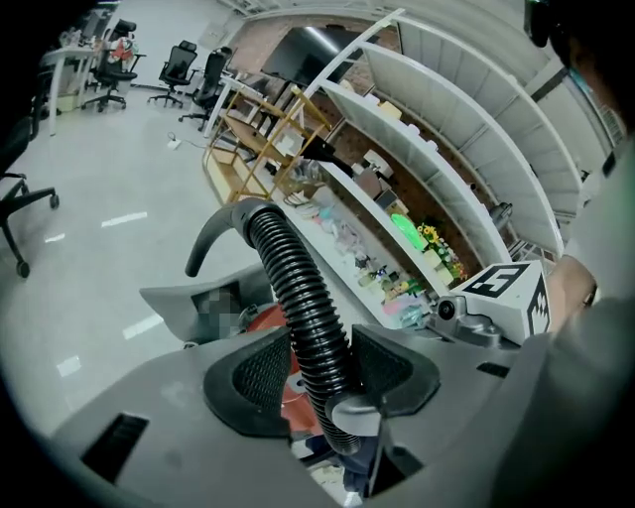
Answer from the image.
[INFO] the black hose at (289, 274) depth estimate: 0.101 metres
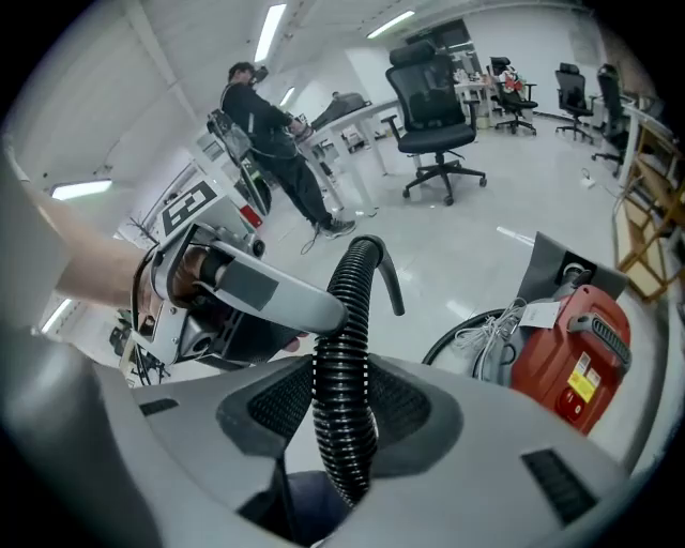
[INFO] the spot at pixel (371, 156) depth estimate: 2.419 metres
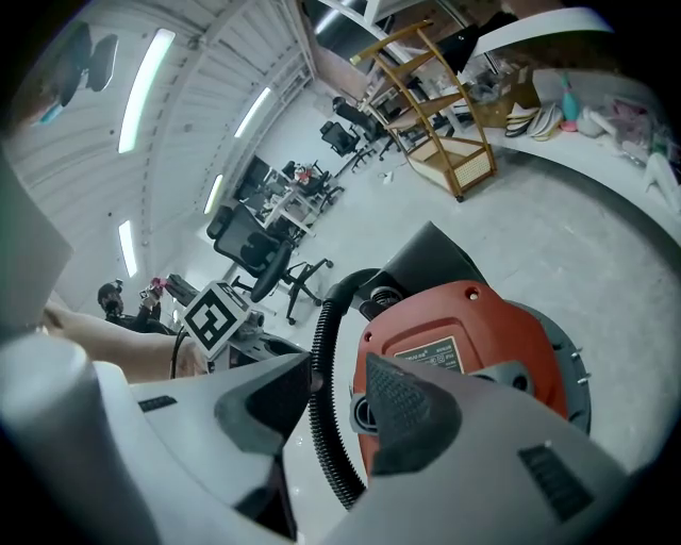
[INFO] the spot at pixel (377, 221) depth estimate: 1.237 metres
